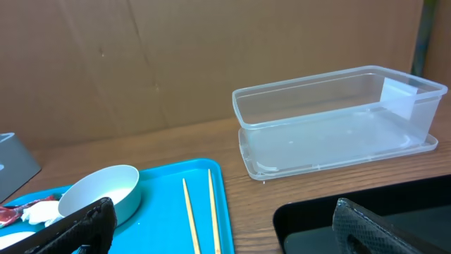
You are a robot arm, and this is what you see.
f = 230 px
Does reaching the black tray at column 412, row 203 mean moving the hand left or right? Return JSON.
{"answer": "right"}
Along the approach axis only, how far from the fingertips to the black tray, in centimeters? Return JSON.
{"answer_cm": 14.1}
